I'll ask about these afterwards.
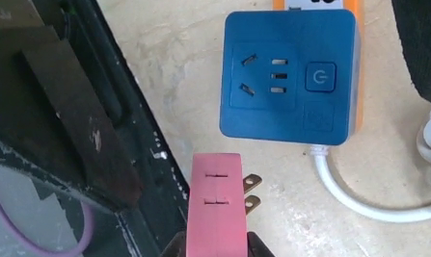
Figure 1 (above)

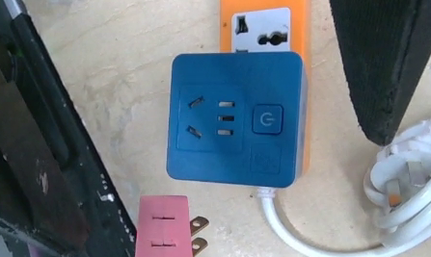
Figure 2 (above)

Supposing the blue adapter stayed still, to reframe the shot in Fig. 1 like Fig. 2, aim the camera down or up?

Up

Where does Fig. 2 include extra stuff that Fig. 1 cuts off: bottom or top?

Top

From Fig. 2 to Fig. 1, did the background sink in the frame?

No

